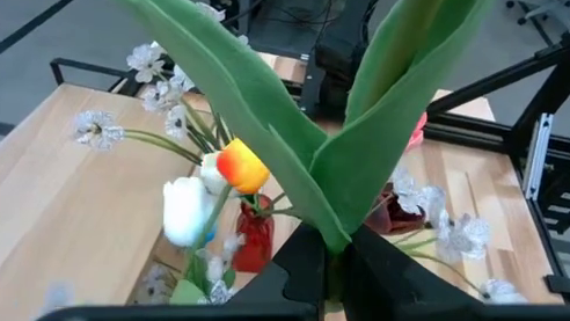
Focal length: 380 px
**depth check: pixel [114, 198] vs the red vase seen at [255, 239], which is farther
Options: the red vase seen at [255, 239] | pixel [114, 198]**
the red vase seen at [255, 239]

**I need to know: is pixel [50, 6] nearer the camera than pixel [160, 255] is?
Options: No | Yes**
No

**How far from the camera would you say pixel [70, 57] is?
Options: 71.0 centimeters | 123.2 centimeters | 371.1 centimeters | 213.9 centimeters**
213.9 centimeters

**Of pixel [408, 53] and pixel [108, 13], which sits deeper in the scene?
Options: pixel [408, 53] | pixel [108, 13]**
pixel [108, 13]

**Can you tell how far pixel [362, 243] is from the camera?
Options: 4.4 centimeters | 8.3 centimeters | 29.1 centimeters | 15.5 centimeters**
8.3 centimeters

**Please compute the straight-line distance between the red vase seen at [255, 239] and pixel [70, 57].
Options: 133.5 centimeters | 348.5 centimeters | 215.7 centimeters | 82.6 centimeters**
215.7 centimeters

**Please compute the straight-line distance between pixel [408, 53] and pixel [108, 13].
Options: 80.1 centimeters | 543.4 centimeters | 151.7 centimeters | 287.1 centimeters**
287.1 centimeters

**Q: distance between pixel [160, 255] and pixel [362, 243]?
Options: 44.8 centimeters | 24.7 centimeters**
44.8 centimeters

